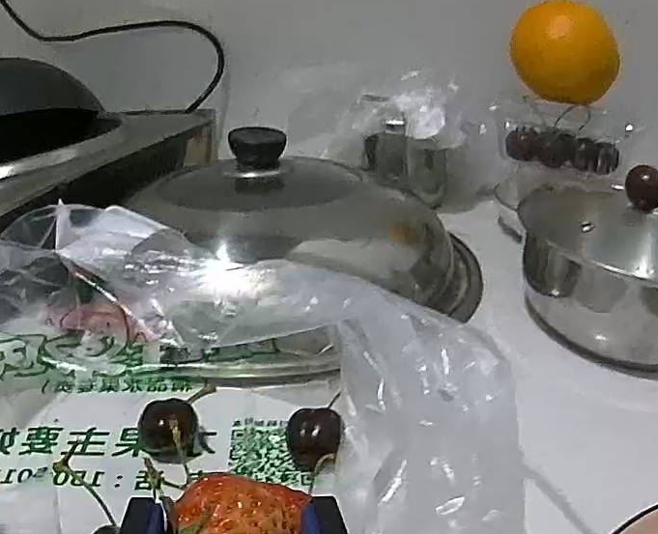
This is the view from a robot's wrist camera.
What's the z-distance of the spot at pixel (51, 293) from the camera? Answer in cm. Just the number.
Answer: 31.8
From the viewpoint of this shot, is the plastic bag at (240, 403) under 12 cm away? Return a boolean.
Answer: False
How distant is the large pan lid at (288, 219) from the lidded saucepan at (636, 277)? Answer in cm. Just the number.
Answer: 21.4
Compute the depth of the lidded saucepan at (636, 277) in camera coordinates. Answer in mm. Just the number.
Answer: 299
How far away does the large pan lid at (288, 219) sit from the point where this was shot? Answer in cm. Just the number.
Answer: 38.0
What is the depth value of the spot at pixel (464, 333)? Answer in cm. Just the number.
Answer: 23.7
